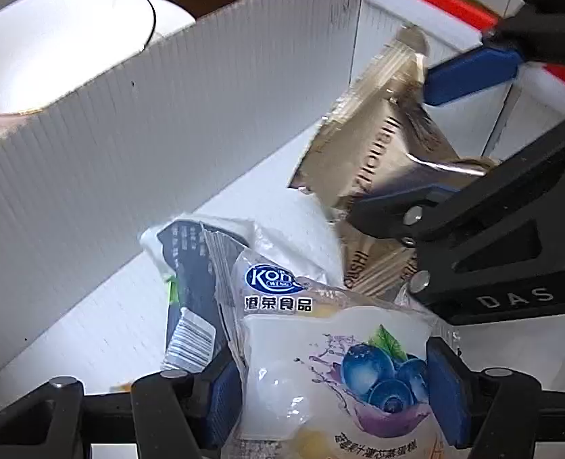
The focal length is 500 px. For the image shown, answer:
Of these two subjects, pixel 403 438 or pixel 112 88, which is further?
pixel 112 88

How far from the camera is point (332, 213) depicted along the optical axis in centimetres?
20.6

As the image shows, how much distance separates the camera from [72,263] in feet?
0.723

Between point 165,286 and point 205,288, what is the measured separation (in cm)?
10.4

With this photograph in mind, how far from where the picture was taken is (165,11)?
0.310 meters

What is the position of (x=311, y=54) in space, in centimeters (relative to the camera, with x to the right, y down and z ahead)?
(1.5, -9.5, 26.4)

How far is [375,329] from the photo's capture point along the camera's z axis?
0.137 metres

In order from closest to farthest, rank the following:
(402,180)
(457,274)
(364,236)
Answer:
(457,274), (402,180), (364,236)

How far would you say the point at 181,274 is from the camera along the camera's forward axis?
16.1cm

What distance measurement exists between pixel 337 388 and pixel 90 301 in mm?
160

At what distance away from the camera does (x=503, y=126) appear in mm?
240

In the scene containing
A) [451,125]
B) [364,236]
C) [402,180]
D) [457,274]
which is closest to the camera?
[457,274]

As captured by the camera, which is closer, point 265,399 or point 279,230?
point 265,399

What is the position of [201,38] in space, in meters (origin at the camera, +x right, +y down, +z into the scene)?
(-0.036, -0.080, 0.202)

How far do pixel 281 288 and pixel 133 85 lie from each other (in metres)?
0.108

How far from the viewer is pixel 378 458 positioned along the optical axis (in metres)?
0.123

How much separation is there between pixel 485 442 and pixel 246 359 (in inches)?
2.82

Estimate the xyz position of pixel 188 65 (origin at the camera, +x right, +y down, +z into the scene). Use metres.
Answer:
(-0.041, -0.070, 0.207)

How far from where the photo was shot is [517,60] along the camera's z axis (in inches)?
6.71

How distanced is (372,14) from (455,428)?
23.0 centimetres

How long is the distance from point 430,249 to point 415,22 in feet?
0.499

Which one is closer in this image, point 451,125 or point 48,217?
point 48,217

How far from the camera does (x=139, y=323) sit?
0.235 metres
